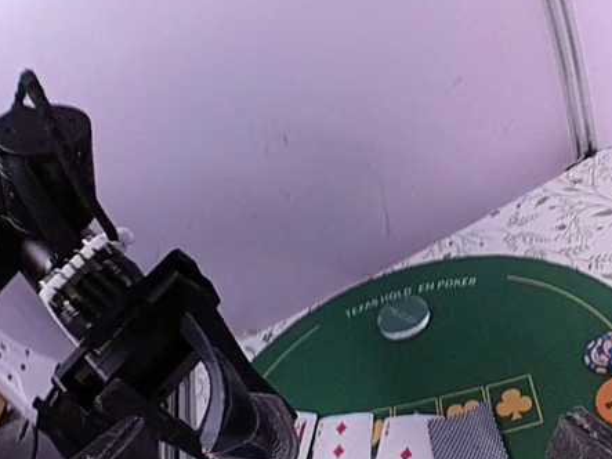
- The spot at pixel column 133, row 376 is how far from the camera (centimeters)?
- 22.1 cm.
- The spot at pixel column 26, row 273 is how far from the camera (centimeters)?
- 26.5 cm.
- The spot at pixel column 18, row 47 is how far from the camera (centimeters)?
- 48.1 cm.
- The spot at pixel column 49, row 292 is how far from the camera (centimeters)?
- 15.0 cm.
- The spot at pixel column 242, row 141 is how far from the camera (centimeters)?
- 58.4 cm.
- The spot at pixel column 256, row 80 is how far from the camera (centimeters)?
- 55.5 cm.
